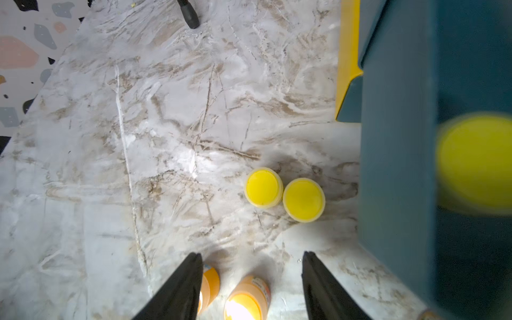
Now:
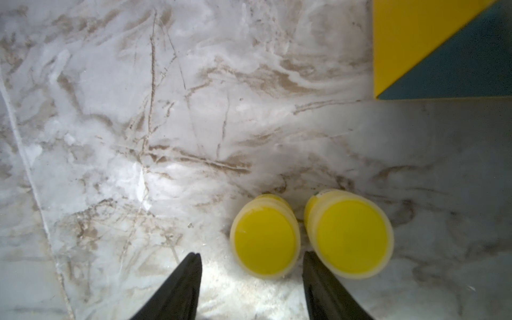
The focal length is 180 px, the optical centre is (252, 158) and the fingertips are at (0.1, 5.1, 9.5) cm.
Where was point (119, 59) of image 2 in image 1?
[189, 89]
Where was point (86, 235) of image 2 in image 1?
[154, 191]
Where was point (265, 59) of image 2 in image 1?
[275, 95]
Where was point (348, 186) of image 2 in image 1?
[319, 172]
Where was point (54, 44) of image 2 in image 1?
[152, 78]
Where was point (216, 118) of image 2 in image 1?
[242, 126]
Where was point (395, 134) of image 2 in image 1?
[349, 143]
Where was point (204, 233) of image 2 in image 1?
[227, 194]
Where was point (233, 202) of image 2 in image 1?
[247, 176]
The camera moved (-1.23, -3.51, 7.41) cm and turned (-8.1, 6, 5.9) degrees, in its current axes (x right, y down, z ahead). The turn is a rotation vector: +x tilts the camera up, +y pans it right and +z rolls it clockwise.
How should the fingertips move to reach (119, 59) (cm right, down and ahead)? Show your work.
In image 1: (189, 89)
Lens distortion: small
With the camera's turn undone = (189, 89) rotated by (8.1, -6, -5.9) degrees = (153, 63)
Shift in x = 153 - 119 = 34 px
Pixels from centre = 153 - 252 = -99 px
Depth = (focal length * move right - pixels from centre * move ahead) / shift = (180 * (-1.23) - (-99) * 7.41) / 34 = (-221.4 - (-733.59)) / 34 = 512.19 / 34 = 15.1 cm
Right of the camera: about -11.2 cm
Down from the camera: about -7.8 cm
Offset = (right, down, depth) - fingertips = (-11.2, -7.8, 15.1) - (0.1, 5.1, 9.5) = (-11.3, -12.9, 5.6) cm
If I closed now, would that point be between the fingertips? no
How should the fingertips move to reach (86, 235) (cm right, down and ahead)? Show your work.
In image 1: (154, 191)
Lens distortion: small
With the camera's turn undone = (154, 191) rotated by (8.1, -6, -5.9) degrees = (133, 178)
Shift in y = 178 - 235 = -57 px
Pixels from centre = 178 - 158 = 20 px
Depth = (focal length * move down - pixels from centre * move ahead) / shift = (180 * (-3.51) - 20 * 7.41) / (-57) = (-631.8 - 148.2) / (-57) = -780 / (-57) = 13.7 cm
Right of the camera: about -12.7 cm
Down from the camera: about 5.5 cm
Offset = (right, down, depth) - fingertips = (-12.7, 5.5, 13.7) - (0.1, 5.1, 9.5) = (-12.8, 0.4, 4.2) cm
If I closed now, would that point be between the fingertips? no
